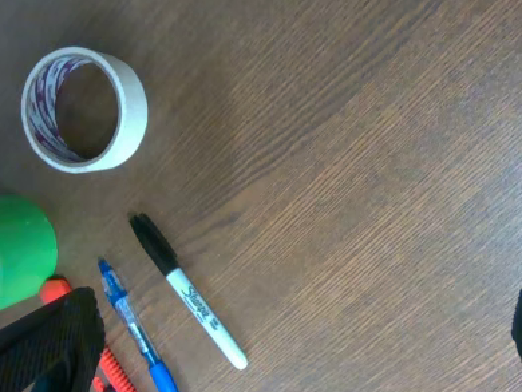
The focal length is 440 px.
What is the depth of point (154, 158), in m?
0.325
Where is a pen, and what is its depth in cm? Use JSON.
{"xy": [157, 246], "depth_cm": 32.1}
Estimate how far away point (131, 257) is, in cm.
33.4
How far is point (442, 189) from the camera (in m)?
0.280
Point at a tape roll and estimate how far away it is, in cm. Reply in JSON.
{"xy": [52, 70], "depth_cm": 32.1}
